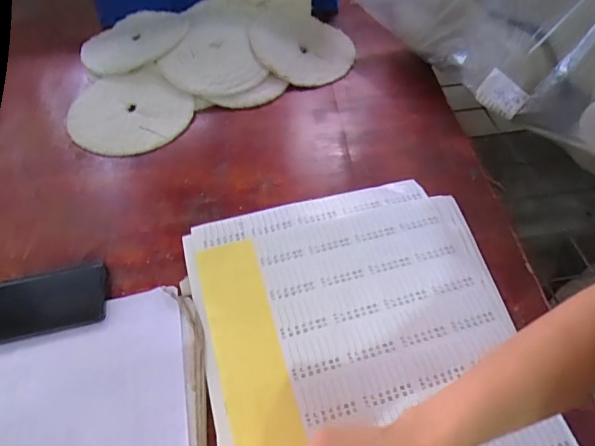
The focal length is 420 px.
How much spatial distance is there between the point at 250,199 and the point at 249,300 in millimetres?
164

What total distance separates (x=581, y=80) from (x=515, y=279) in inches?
11.08

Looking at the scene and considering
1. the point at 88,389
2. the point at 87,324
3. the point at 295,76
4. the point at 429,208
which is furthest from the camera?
the point at 295,76

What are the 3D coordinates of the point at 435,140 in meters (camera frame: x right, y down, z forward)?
(0.217, -0.130, 0.669)

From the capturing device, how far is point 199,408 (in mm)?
412

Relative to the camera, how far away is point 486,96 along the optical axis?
0.65m

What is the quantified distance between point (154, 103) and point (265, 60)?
0.662ft

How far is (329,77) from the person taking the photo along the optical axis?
0.75 m

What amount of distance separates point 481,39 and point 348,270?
0.44 metres

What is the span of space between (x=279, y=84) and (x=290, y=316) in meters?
0.42

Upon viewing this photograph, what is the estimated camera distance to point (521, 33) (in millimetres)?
612

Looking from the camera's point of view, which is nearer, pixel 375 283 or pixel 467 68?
pixel 375 283

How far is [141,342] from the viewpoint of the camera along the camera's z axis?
443mm

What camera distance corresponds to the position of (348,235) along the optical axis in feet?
1.74

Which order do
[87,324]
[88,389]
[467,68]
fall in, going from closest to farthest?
[88,389] < [87,324] < [467,68]

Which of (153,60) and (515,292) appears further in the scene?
(153,60)

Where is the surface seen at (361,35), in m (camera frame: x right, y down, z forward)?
(0.127, -0.372, 0.839)

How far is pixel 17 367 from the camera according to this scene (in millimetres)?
423

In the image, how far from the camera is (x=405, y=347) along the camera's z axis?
17.78 inches

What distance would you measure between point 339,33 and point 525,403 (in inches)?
27.82

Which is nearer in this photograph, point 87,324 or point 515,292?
point 87,324

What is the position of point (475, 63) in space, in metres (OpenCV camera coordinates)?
(0.275, -0.246, 0.655)

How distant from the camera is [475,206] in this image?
57.4cm
